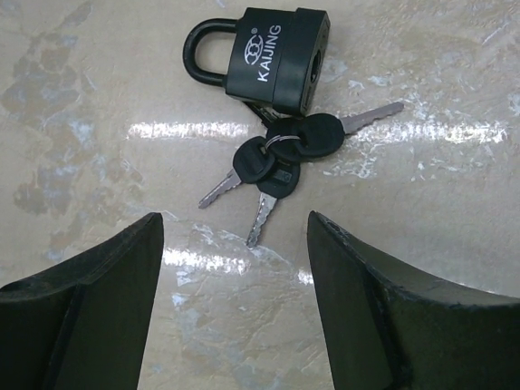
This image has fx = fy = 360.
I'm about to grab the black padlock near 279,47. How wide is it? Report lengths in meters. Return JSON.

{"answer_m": 0.052}

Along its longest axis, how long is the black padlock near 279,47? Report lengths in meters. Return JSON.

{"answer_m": 0.087}

